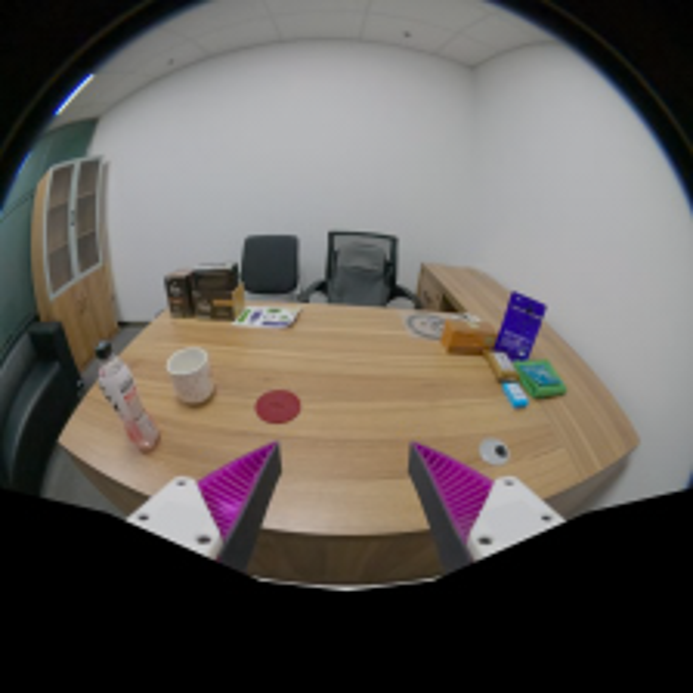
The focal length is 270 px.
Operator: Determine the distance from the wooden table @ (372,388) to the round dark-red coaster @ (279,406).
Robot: 0.200 metres
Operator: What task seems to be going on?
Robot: A two-fingered gripper is held over a desk, perhaps about to move a cup or another item.
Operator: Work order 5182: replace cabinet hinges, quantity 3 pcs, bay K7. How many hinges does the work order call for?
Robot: 3 pcs
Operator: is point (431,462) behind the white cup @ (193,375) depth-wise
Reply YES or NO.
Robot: NO
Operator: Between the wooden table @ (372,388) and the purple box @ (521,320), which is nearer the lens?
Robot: the wooden table
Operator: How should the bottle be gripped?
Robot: Gently around its middle, kept upright
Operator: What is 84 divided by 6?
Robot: 14
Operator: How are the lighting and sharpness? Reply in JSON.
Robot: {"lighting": "bright and even", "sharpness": "slightly blurry"}
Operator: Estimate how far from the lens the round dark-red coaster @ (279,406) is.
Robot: 0.503 metres
